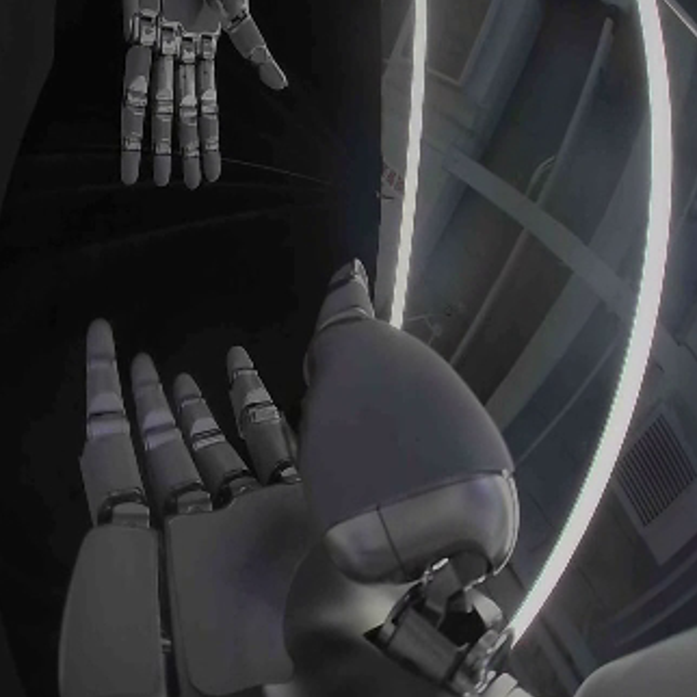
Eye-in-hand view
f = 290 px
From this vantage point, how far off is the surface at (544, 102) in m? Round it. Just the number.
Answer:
1.5
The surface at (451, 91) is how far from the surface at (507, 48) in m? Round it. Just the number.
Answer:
0.5
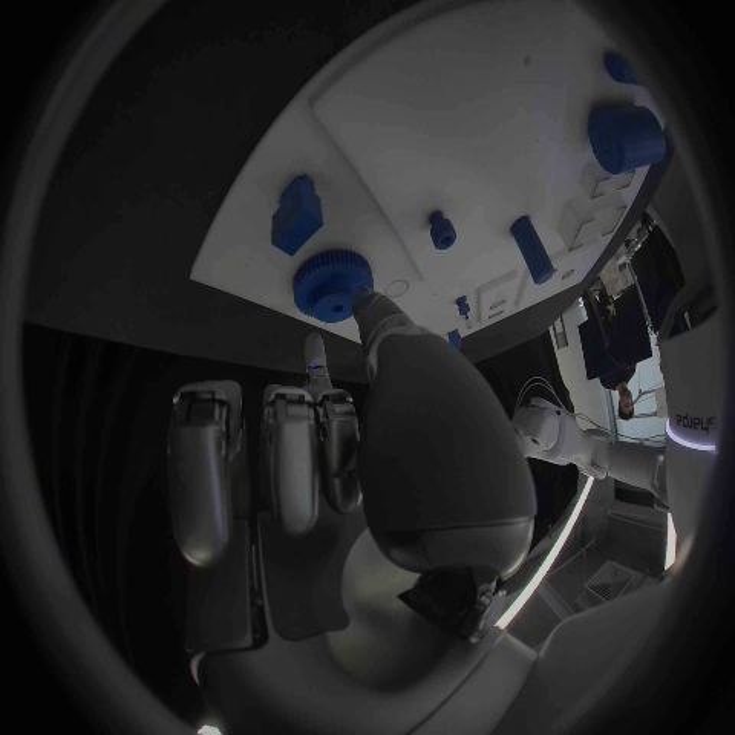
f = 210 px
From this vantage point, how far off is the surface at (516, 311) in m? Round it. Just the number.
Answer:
0.3
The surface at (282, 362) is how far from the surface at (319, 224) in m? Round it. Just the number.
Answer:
0.2
